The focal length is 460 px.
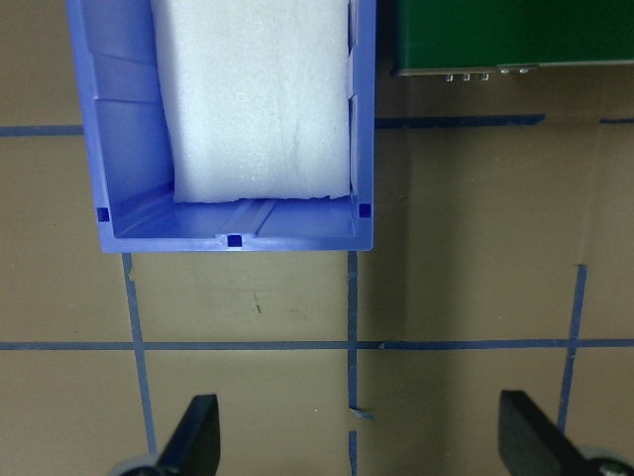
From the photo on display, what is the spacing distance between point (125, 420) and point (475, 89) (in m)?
0.551

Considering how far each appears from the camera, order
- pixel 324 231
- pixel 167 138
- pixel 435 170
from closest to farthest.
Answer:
1. pixel 324 231
2. pixel 167 138
3. pixel 435 170

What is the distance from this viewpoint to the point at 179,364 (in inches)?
21.22

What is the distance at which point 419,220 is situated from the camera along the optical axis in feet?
1.576

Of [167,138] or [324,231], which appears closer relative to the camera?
[324,231]

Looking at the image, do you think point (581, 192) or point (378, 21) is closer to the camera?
point (378, 21)

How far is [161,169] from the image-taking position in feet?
1.407

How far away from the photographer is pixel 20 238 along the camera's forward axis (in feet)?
1.641

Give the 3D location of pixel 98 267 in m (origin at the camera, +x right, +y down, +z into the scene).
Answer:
(-0.250, 0.032, 0.507)

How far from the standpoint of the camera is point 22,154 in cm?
47.2

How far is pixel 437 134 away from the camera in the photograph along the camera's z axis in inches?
17.84

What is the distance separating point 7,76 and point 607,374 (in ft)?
2.343

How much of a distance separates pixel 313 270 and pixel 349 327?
79mm

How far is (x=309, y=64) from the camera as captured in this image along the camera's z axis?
1.341 ft

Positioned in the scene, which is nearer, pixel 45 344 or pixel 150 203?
pixel 150 203

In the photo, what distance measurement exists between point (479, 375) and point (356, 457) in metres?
0.185

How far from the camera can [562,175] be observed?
46.2 centimetres

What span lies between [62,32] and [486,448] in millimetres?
648

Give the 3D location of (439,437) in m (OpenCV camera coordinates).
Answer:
(0.139, 0.243, 0.560)

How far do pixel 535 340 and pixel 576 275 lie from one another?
0.281 ft

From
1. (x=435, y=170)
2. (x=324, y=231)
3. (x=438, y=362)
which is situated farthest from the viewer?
(x=438, y=362)

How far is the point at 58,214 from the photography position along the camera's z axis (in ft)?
1.609

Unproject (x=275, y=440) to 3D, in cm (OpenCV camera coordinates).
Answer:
(-6.1, 25.0, 56.8)
